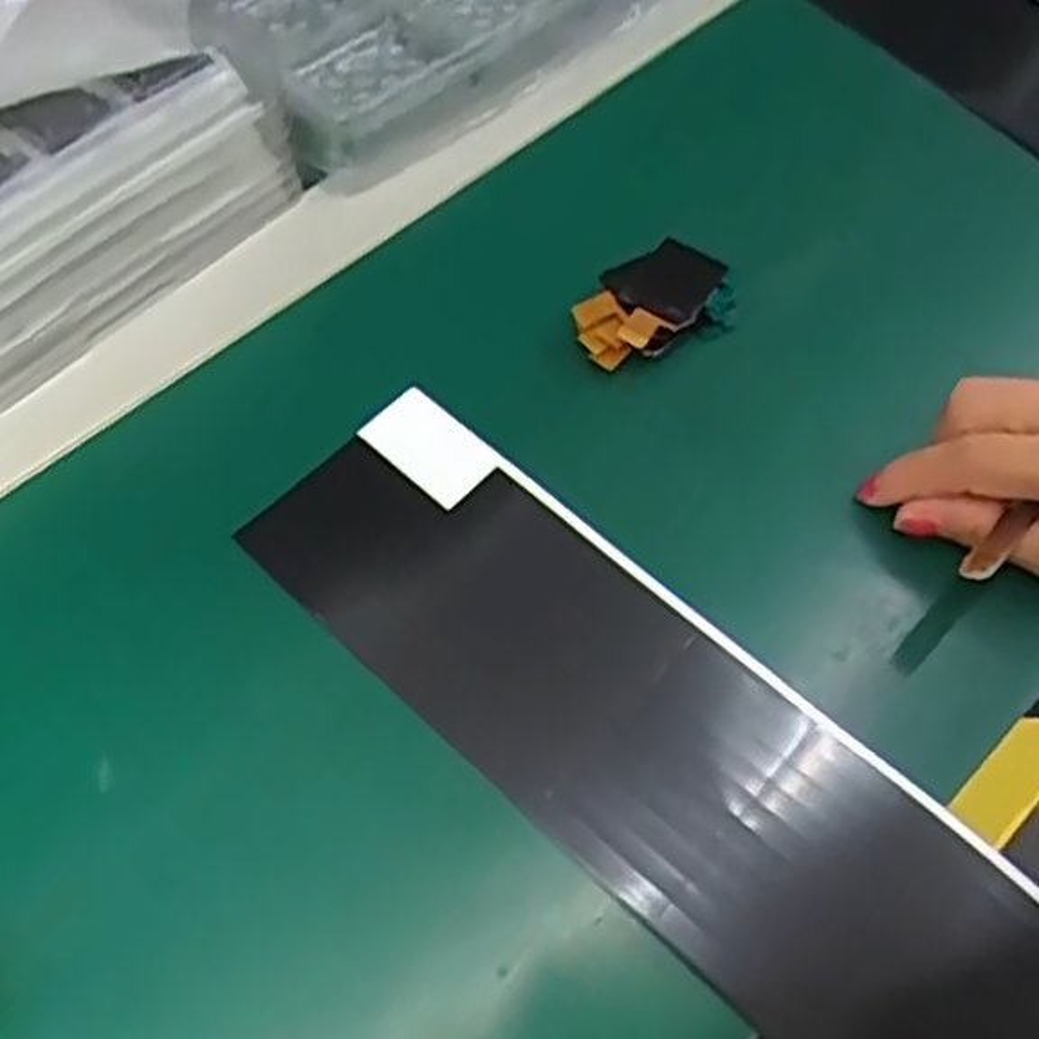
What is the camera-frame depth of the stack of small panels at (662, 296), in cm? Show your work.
Edge pixels: (576, 332), (728, 270)
Physical size across the line of sight ~ 6.1 cm
Size in pixels = sqrt((728 - 576)**2 + (332 - 270)**2) = 164 px
Focal length ~ 1060 px
Depth = focal length * physical size / size in pixels = 1060 * 6.1 / 164 = 39.4 cm
